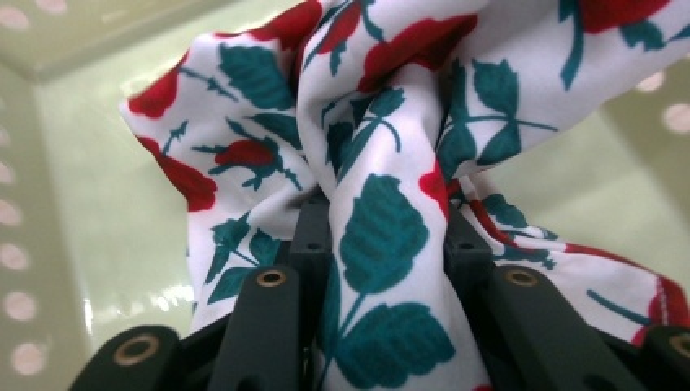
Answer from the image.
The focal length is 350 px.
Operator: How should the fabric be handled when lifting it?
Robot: Grip a bunched fold firmly but gently and lift slowly so it doesn't snag or slip.
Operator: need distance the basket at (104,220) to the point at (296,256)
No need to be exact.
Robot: Approximately 9 cm.
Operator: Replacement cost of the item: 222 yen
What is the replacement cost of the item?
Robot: 222 yen
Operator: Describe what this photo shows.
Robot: A white cloth printed with red flowers and dark green leaves is bunched up between dark gripper fingers. Behind it is a pale green plastic basket with round holes in its sides.
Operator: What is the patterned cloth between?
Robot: The dark gripper fingers
